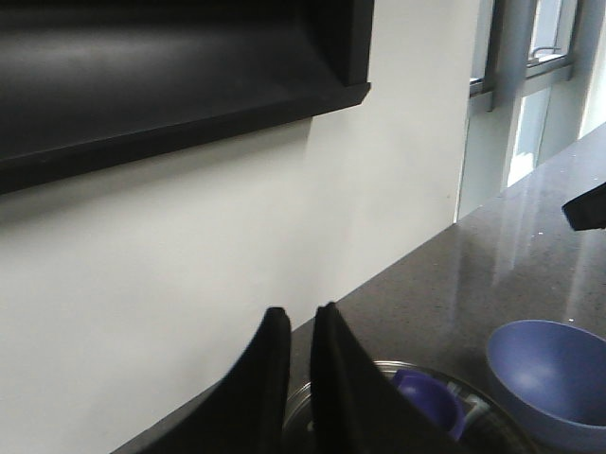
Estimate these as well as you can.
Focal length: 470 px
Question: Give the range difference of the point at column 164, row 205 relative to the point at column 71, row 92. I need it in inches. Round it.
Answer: 5

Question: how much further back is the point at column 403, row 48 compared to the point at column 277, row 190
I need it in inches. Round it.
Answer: 4

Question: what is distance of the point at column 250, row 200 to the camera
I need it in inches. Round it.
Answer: 19

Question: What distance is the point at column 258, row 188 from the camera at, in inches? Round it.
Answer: 20

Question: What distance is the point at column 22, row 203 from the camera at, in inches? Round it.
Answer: 13

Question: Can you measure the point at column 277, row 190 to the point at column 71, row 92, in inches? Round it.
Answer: 10

